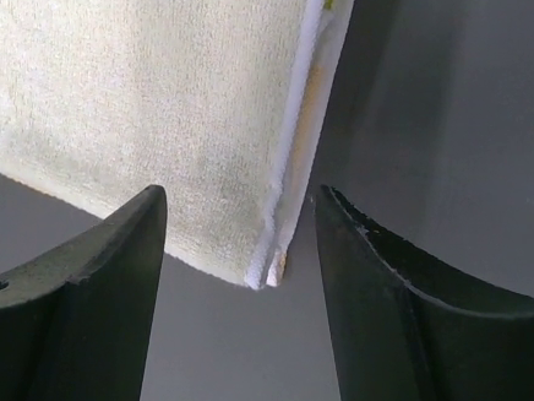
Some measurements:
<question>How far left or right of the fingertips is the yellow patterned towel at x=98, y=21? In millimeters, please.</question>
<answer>51 mm left</answer>
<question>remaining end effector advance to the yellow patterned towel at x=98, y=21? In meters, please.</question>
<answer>~0.059 m</answer>
